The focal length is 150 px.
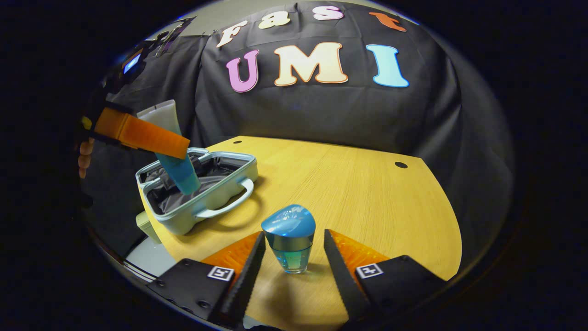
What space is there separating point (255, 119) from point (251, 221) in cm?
73.7

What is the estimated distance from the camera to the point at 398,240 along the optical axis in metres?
0.204

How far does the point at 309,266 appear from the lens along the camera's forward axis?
0.189 meters

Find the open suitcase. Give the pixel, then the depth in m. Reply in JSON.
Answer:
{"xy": [216, 193], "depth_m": 0.289}

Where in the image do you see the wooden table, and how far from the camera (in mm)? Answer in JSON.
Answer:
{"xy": [349, 184], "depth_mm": 398}

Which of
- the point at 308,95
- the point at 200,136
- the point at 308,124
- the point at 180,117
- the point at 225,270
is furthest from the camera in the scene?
the point at 200,136

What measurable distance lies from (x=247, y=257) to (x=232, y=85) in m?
1.030

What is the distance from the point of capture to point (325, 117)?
674 mm

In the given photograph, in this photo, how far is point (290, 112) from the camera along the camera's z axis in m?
0.727

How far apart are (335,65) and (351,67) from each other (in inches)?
2.98

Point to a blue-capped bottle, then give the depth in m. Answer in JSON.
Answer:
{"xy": [289, 239], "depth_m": 0.104}

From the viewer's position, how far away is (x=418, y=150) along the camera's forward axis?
0.550m

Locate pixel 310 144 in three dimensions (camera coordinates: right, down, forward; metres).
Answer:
(0.081, -0.141, 0.722)

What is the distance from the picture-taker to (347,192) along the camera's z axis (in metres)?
0.362

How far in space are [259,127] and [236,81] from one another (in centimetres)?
39.5

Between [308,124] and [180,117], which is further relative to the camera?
[180,117]

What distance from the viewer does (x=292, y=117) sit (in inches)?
29.20

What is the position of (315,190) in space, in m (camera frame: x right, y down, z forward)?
(0.056, 0.062, 0.385)

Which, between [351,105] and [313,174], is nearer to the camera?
[313,174]

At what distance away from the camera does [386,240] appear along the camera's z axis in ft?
0.695
